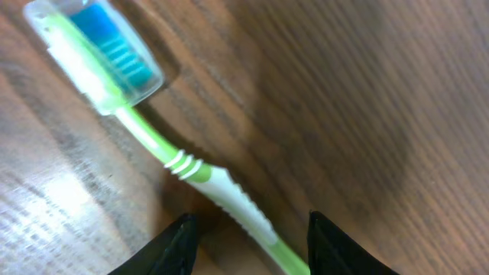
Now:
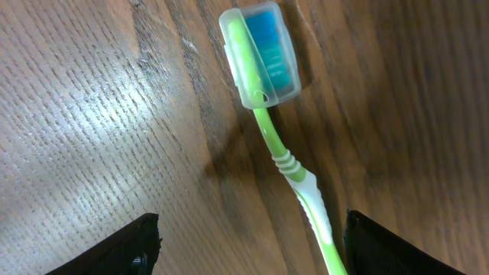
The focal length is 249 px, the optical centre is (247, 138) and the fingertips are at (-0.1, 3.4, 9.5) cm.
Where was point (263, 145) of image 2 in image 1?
[153, 156]
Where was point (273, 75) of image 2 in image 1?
[124, 68]
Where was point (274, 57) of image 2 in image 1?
[118, 48]
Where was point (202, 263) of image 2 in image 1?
out of view
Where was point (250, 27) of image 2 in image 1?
[76, 23]
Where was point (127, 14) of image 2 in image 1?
out of view
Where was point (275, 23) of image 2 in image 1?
[106, 12]
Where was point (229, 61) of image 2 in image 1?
[64, 66]
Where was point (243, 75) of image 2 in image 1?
[84, 75]
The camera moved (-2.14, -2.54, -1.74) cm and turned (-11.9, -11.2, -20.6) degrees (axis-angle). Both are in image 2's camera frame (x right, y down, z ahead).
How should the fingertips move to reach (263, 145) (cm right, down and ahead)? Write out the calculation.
In image 1: (153, 156)
Lens distortion: small
Corrected for the turn = (153, 156) rotated by (11.9, 11.2, 20.6) degrees = (212, 81)
Shift in y = 81 - 145 = -64 px
Pixels from centre = 81 - 138 = -57 px
Depth = (focal length · move down - pixels from centre · move ahead) / shift = (249 · (-2.54) - (-57) · (-1.74)) / (-64) = (-632.46 - 99.18) / (-64) = -731.64 / (-64) = 11.4 cm
Right of the camera = (x - centre x) · depth / focal length = (263 - 247) · 11.4 / 249 = 0.7 cm
Down from the camera = (y - centre y) · depth / focal length = (145 - 138) · 11.4 / 249 = 0.3 cm
Offset = (right, down, depth) - fingertips = (0.7, 0.3, 11.4) - (-0.1, 3.4, 9.5) = (0.8, -3.1, 1.9) cm
Between the fingers? no
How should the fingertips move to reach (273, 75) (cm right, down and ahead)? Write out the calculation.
In image 1: (124, 68)
Lens distortion: small
Corrected for the turn = (124, 68) rotated by (11.9, 11.2, 20.6) degrees = (212, -17)
Shift in y = -17 - 75 = -92 px
Pixels from centre = -17 - 138 = -155 px
Depth = (focal length · move down - pixels from centre · move ahead) / shift = (249 · (-2.54) - (-155) · (-1.74)) / (-92) = (-632.46 - 269.7) / (-92) = -902.16 / (-92) = 9.8 cm
Right of the camera = (x - centre x) · depth / focal length = (273 - 247) · 9.8 / 249 = 1.0 cm
Down from the camera = (y - centre y) · depth / focal length = (75 - 138) · 9.8 / 249 = -2.5 cm
Offset = (right, down, depth) - fingertips = (1.0, -2.5, 9.8) - (-0.1, 3.4, 9.5) = (1.1, -5.9, 0.3) cm
Between the fingers? no
